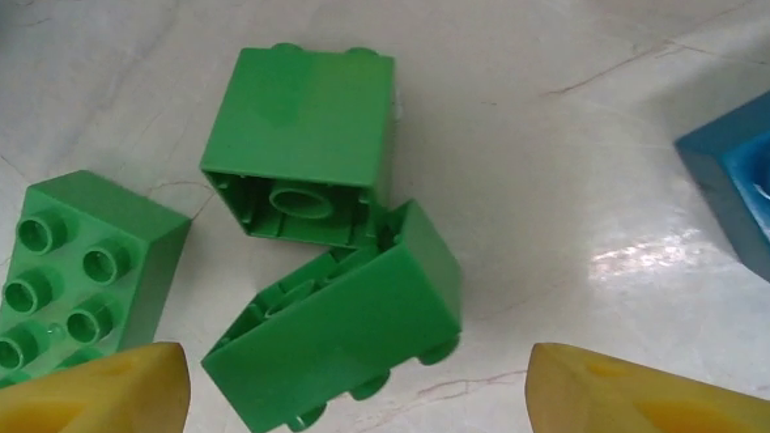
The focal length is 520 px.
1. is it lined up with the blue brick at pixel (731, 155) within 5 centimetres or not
nope
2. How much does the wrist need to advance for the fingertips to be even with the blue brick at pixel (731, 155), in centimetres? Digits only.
1.3
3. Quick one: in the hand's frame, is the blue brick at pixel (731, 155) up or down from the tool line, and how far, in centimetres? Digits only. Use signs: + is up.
3.7
